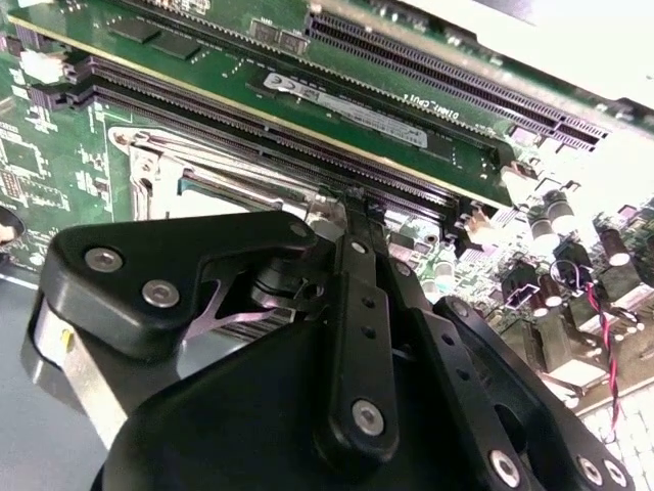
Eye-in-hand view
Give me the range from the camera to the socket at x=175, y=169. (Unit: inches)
6 inches
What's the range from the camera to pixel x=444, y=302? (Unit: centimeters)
12 centimeters
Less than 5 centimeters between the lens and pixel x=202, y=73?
no
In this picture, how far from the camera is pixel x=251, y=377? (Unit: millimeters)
68 millimeters
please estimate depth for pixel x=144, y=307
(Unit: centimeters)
7 centimeters
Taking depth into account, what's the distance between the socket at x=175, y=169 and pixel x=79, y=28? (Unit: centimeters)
6 centimeters
